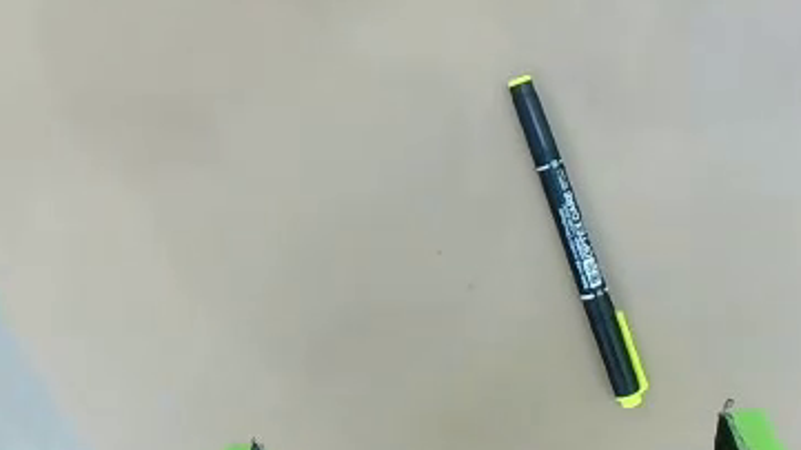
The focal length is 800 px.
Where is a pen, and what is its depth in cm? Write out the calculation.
Position in the image: (606, 322)
Opposite edges: (521, 76), (637, 404)
Apparent size = √((637 - 521)² + (404 - 76)²) = 348 px
Real size ≈ 13.6 cm
Depth = focal length · real size / apparent size = 800 · 13.6 / 348 = 31.3 cm
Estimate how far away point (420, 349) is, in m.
0.325
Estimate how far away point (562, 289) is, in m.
0.314
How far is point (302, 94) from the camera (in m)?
0.315
